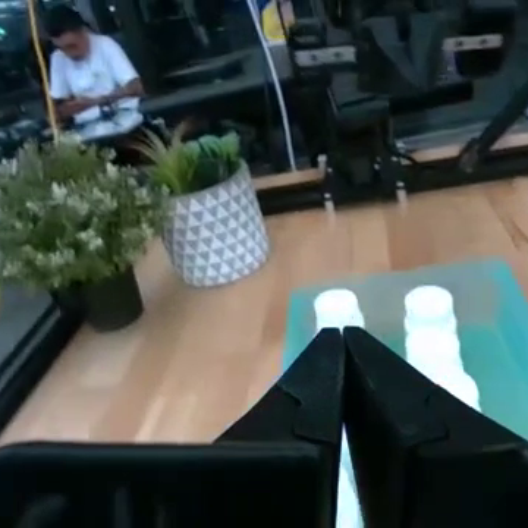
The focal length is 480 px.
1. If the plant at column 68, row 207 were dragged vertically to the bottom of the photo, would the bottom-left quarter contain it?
yes
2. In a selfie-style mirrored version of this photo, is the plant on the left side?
no
